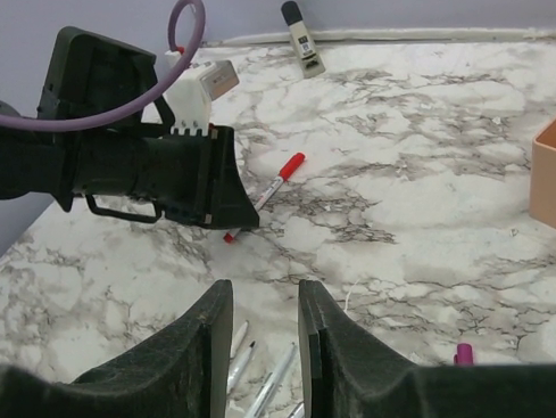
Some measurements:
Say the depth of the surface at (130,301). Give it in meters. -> 0.505 m
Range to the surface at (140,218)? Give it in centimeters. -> 47.0 cm
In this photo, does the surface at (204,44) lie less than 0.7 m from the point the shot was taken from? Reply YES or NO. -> NO
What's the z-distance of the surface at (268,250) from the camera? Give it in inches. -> 18.8 in
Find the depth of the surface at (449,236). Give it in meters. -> 0.408 m
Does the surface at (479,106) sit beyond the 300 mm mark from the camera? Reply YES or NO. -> YES
